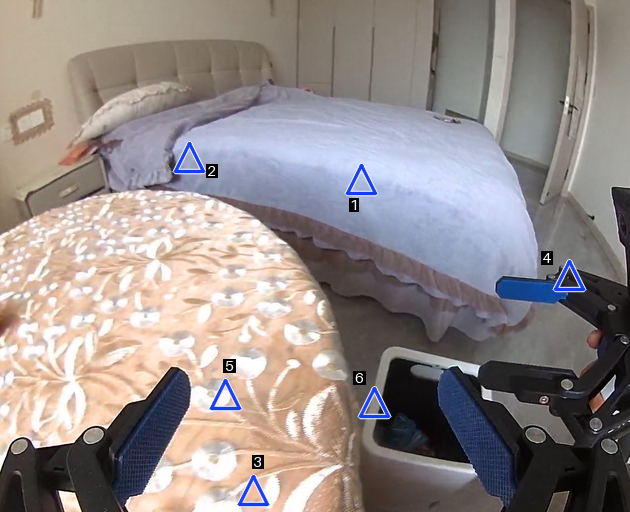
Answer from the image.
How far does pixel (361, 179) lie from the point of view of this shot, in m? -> 0.743 metres
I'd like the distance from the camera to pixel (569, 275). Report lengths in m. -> 0.179 metres
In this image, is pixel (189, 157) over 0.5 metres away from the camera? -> Yes
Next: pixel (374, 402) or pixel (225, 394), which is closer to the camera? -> Pixel (225, 394)
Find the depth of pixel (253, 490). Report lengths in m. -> 0.112 metres
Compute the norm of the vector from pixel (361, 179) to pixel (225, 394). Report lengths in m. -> 0.663 metres
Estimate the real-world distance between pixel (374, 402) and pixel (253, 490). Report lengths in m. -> 0.324 metres
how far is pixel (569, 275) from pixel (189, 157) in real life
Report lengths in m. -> 1.071 metres
